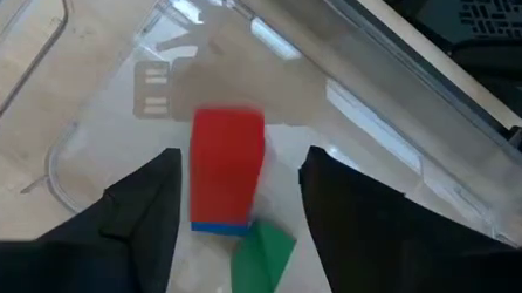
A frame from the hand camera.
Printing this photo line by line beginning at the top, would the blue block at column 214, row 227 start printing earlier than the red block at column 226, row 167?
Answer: No
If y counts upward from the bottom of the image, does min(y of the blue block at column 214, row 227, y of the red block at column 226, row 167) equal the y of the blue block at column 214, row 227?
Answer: Yes
